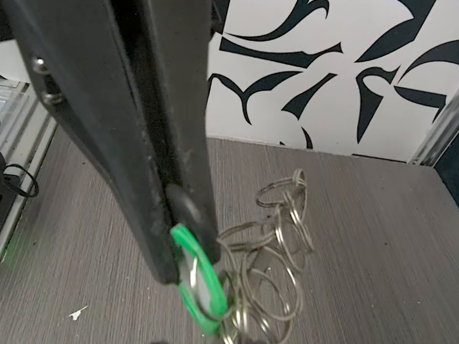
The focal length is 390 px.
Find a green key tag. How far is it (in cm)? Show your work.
Pixel: (209, 296)
Endpoints: (174, 226), (217, 330)
Size in the image = √((217 − 174)² + (330 − 226)²) = 113 px
True size ≈ 2.6 cm
Distance from the camera = focal length × true size ÷ size in the image = 390 × 2.6 ÷ 113 = 9.0 cm
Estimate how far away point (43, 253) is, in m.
0.483
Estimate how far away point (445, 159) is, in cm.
78.2
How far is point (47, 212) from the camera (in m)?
0.526
